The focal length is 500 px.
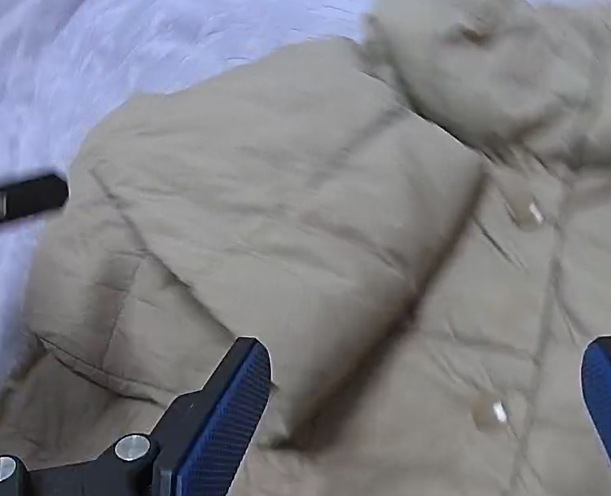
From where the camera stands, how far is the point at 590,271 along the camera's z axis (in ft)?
0.655

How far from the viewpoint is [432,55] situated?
23.6 centimetres

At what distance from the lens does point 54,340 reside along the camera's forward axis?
246 millimetres

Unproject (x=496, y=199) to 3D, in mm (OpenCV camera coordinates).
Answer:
(92, -24, 230)

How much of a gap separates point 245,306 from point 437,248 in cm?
8.9

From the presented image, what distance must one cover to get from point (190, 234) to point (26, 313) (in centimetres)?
12.3

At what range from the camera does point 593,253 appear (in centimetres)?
20.2

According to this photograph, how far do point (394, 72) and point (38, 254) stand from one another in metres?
0.243

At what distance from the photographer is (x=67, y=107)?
0.409m

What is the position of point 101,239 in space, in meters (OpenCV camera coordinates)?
(-0.120, -0.003, 0.275)

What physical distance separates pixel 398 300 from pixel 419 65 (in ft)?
0.406

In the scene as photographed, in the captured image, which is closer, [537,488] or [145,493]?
[145,493]

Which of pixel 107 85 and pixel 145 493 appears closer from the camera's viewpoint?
pixel 145 493

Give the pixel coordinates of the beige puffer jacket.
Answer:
(520,312)

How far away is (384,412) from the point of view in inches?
7.89

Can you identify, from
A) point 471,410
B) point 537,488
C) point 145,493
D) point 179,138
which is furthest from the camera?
point 179,138

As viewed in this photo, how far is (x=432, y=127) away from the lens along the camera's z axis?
0.247m

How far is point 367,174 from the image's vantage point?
0.238 m
